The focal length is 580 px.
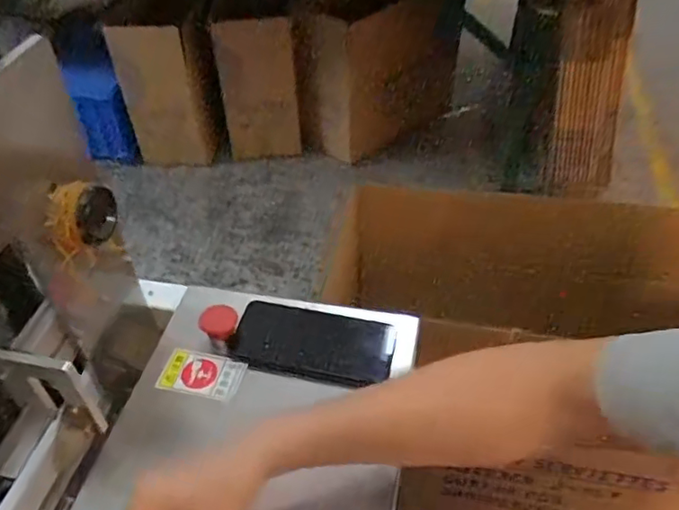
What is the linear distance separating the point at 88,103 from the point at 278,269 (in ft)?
3.244

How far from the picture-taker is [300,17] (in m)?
1.737

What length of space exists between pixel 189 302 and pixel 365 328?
201 mm

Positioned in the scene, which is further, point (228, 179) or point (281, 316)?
point (228, 179)

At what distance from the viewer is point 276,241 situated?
1.885 m

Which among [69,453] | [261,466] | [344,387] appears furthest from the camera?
[344,387]

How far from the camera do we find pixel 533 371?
422 mm

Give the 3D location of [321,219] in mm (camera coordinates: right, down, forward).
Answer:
(-60, -111, 1879)

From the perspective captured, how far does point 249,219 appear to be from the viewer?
1.889m

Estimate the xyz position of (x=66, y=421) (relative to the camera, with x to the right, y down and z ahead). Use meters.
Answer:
(-0.235, 0.143, 0.471)

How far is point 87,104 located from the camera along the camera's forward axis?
6.736 ft

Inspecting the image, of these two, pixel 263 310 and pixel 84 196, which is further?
pixel 263 310

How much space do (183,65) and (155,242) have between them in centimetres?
61.4

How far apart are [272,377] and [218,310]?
8.9 cm

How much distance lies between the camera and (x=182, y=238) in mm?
1861

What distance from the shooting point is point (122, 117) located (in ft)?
6.978

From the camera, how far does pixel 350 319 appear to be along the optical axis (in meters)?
0.602

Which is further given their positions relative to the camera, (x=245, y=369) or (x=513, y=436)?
(x=245, y=369)

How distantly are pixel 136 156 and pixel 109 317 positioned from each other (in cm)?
172.3

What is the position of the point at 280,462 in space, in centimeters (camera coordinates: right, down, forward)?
(-4.1, 14.3, 38.8)

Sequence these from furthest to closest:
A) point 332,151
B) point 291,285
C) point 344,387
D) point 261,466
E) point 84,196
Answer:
point 332,151
point 291,285
point 344,387
point 84,196
point 261,466

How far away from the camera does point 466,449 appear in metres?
0.422

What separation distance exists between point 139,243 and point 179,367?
4.526 feet
